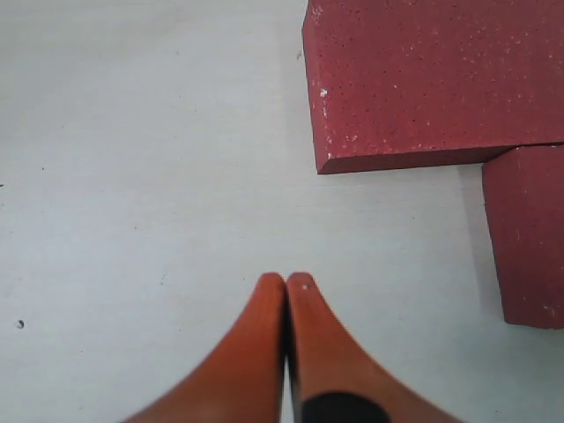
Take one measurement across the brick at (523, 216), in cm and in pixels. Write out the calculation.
Physical size ≈ 11.8 cm
Edges: (523, 148), (523, 324)
Apparent size = 324 - 148 = 176 px
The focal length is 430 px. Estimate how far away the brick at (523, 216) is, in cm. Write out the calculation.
Distance from the camera = focal length * physical size / apparent size = 430 * 11.8 / 176 = 28.8 cm
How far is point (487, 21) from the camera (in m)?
0.305
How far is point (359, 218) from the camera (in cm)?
32.2
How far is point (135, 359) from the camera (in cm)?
29.1
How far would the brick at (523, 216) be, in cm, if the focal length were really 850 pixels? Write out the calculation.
Distance from the camera = focal length * physical size / apparent size = 850 * 11.8 / 176 = 57.0 cm
